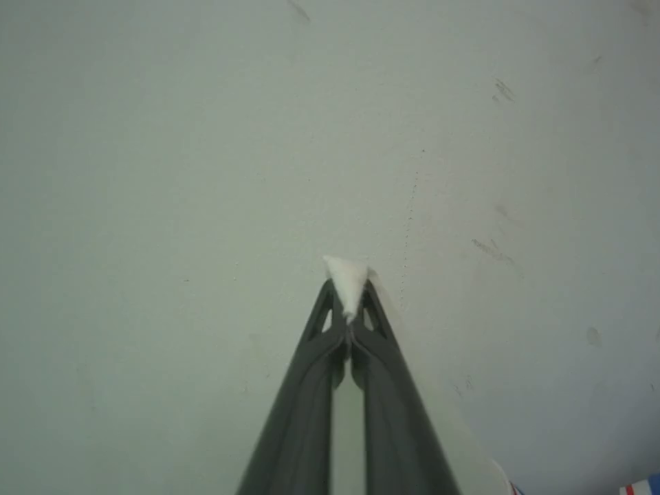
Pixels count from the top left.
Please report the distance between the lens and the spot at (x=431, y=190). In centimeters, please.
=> 19.4 centimeters
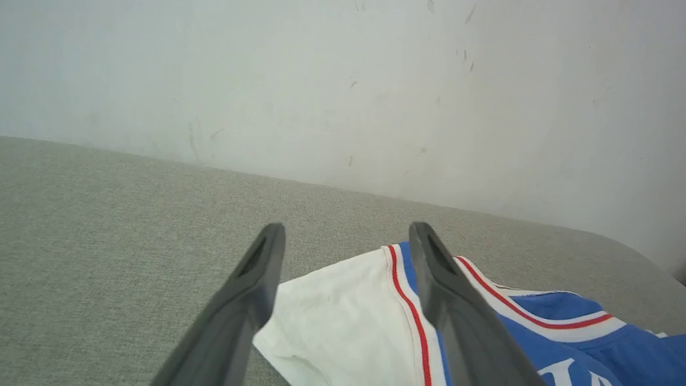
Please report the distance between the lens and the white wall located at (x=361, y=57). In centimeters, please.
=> 48.8 centimeters
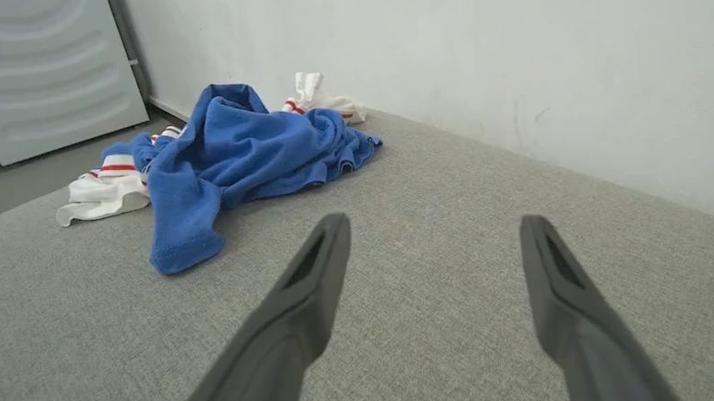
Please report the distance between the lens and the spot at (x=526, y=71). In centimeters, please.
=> 53.1 centimeters
